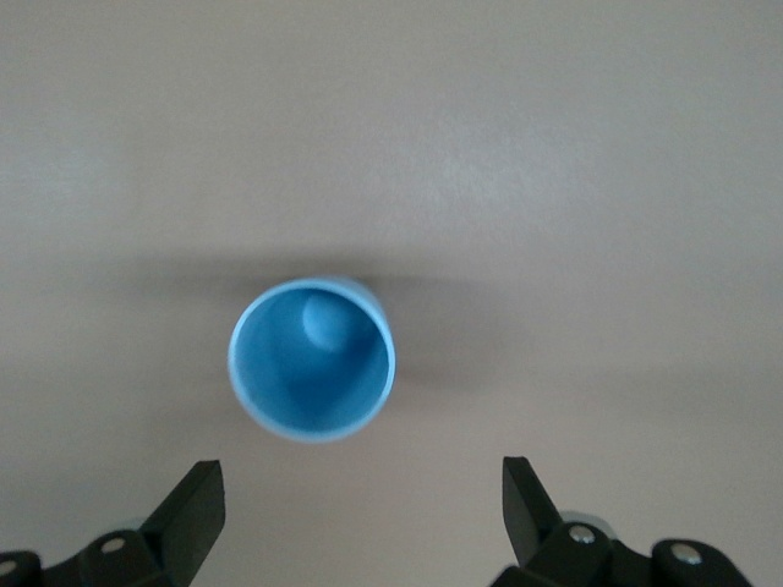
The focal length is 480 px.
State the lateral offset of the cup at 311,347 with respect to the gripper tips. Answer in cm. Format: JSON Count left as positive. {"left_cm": 4.5}
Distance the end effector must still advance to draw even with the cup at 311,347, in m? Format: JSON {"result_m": 0.162}
